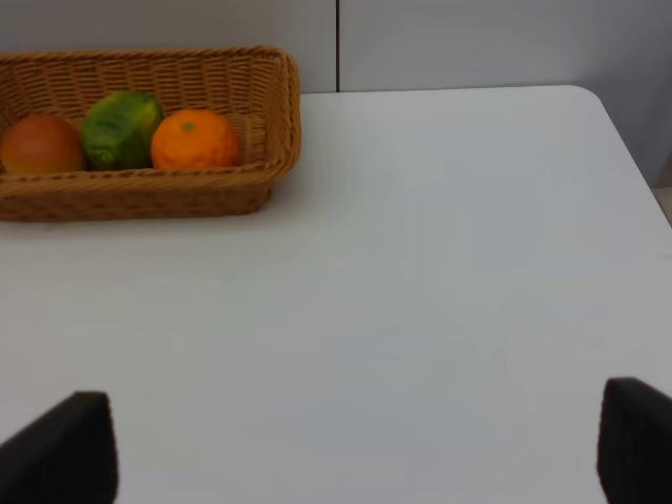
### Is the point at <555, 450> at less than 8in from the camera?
Nope.

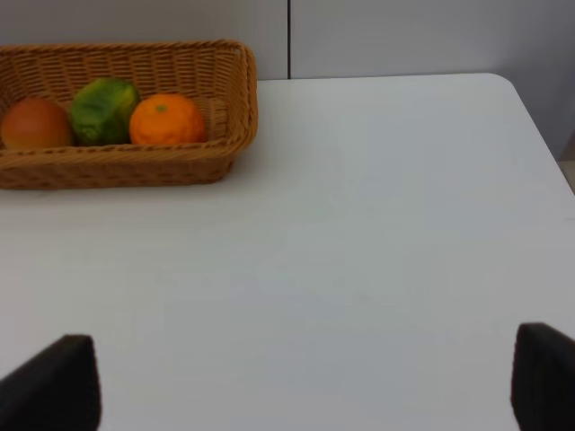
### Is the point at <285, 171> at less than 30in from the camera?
Yep.

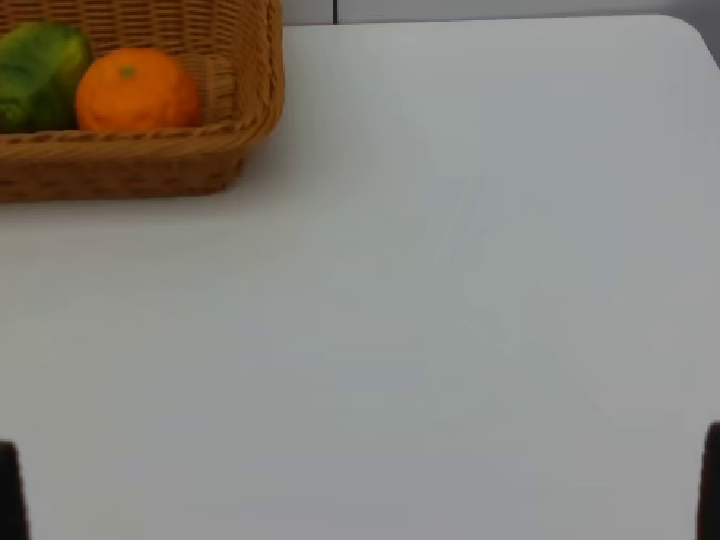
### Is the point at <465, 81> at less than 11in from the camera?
Nope.

